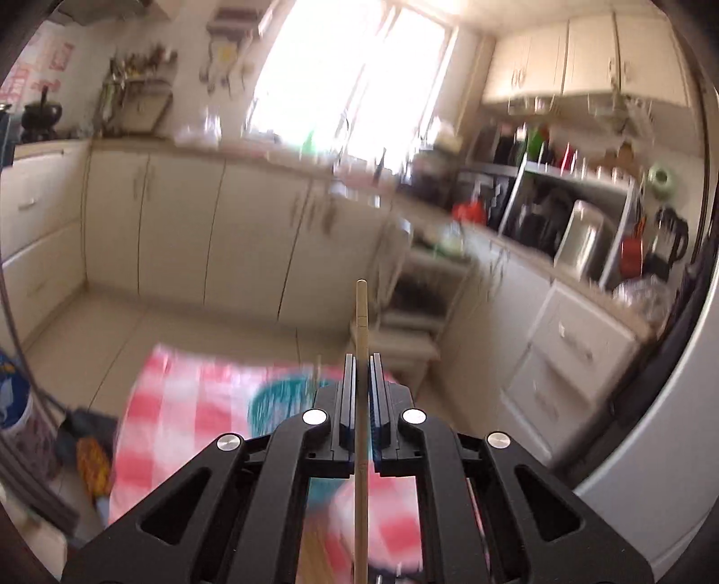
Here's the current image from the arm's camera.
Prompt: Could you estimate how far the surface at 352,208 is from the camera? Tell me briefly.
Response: 101.9 centimetres or so.

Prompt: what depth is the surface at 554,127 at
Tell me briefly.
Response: Somewhere near 108.3 centimetres.

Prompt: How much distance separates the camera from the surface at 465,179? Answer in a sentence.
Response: The depth is 151.7 centimetres.

